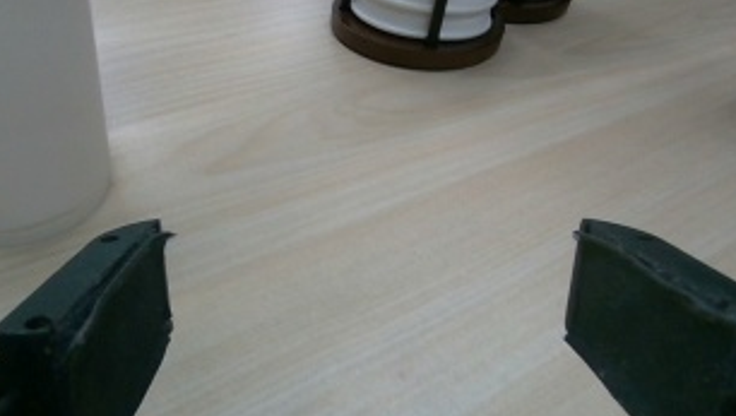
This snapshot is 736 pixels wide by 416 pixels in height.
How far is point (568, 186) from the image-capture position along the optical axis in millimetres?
236

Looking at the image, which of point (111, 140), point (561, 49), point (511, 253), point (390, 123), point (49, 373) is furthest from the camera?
point (561, 49)

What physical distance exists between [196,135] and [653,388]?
0.667 feet

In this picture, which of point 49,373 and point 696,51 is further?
point 696,51

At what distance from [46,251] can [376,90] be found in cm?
17.5

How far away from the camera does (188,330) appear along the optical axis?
0.520 feet

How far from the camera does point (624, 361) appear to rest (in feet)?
0.274

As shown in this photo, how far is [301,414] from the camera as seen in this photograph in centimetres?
14.4

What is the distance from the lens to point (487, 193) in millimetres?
225

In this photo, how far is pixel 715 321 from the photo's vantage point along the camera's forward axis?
0.067 m

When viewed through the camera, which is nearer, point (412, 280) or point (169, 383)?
point (169, 383)

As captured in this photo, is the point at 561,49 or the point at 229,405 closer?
the point at 229,405

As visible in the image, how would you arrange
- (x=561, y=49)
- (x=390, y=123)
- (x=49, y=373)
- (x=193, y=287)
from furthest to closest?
(x=561, y=49) → (x=390, y=123) → (x=193, y=287) → (x=49, y=373)

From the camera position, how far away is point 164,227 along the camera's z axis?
18.9cm

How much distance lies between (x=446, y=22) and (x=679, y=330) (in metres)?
0.247

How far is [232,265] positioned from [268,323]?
0.028m

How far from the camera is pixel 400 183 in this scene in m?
0.224

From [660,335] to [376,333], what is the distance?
0.101 meters

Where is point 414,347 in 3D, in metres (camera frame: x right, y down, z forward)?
(0.014, 0.044, 0.165)

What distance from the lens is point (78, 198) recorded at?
17.9 cm

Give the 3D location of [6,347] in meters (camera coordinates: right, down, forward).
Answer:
(-0.043, 0.017, 0.059)

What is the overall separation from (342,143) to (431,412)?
0.130 metres

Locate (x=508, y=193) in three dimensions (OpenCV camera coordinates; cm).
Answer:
(5.9, -0.6, 22.7)
